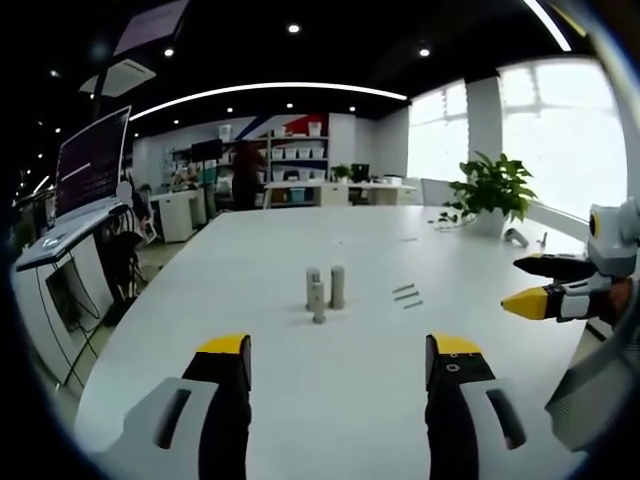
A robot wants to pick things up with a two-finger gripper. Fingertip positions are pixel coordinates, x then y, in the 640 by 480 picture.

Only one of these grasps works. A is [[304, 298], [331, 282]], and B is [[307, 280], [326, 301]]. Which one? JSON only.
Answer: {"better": "B", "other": "blocked"}

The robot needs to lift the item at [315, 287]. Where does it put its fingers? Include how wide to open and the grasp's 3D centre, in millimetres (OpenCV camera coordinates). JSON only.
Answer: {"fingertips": [[304, 294], [325, 288]], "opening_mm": 34, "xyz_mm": [-26, 67, 302]}

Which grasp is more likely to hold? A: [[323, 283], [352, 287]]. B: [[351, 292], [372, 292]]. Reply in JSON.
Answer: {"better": "A", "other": "misses"}

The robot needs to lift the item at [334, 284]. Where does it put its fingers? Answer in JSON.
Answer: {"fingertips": [[324, 286], [350, 287]]}

